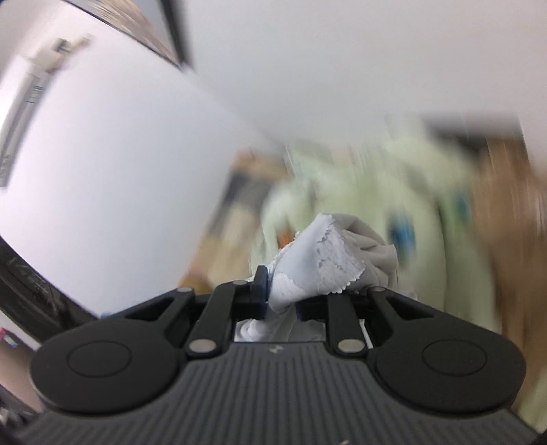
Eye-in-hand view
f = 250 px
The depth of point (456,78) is 21.1 cm.
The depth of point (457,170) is 26.5 cm.
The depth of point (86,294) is 123.8 cm.
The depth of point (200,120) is 119.7 cm.
